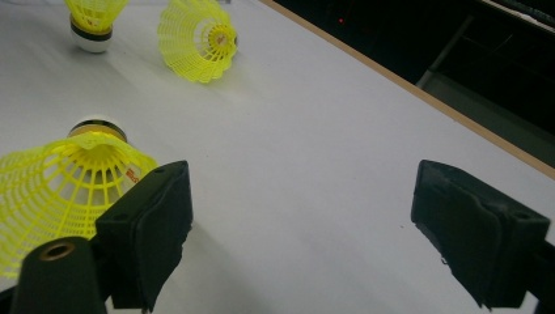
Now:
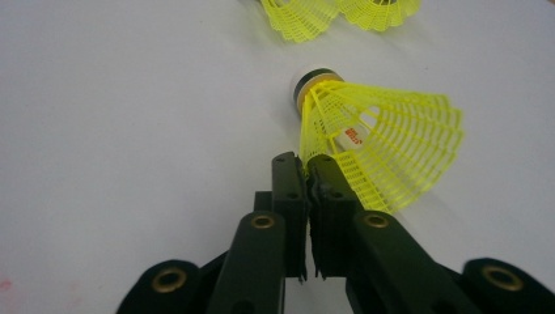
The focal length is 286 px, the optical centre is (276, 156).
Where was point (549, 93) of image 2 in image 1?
[347, 129]
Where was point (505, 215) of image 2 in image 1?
[296, 234]
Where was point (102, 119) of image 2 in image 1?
out of view
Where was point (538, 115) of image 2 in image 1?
[337, 147]
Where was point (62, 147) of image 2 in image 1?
out of view
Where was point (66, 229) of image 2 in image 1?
out of view
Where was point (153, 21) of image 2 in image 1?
out of view
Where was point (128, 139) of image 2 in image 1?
out of view
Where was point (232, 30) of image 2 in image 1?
[41, 82]
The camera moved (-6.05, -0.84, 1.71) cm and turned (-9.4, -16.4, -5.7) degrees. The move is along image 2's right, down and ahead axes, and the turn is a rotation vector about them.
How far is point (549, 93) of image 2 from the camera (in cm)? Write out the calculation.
In image 1: (347, 129)
Lens distortion: small
Without the rotation = (347, 129) rotated by (9.4, 16.4, 5.7) degrees = (453, 87)
Disparity in x = 453 - 549 = -96 px
Pixels from centre = 453 - 276 = 177 px
Depth = (focal length * move right - pixels from centre * move ahead) / disparity = (286 * (-6.05) - 177 * 1.71) / (-96) = (-1730.3 - 302.67) / (-96) = -2032.97 / (-96) = 21.2 cm
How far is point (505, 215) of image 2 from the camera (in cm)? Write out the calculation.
In image 1: (296, 234)
Lens distortion: small
Without the rotation = (296, 234) rotated by (9.4, 16.4, 5.7) degrees = (374, 194)
Disparity in x = 374 - 505 = -131 px
Pixels from centre = 374 - 276 = 98 px
Depth = (focal length * move right - pixels from centre * move ahead) / disparity = (286 * (-6.05) - 98 * 1.71) / (-131) = (-1730.3 - 167.58) / (-131) = -1897.88 / (-131) = 14.5 cm
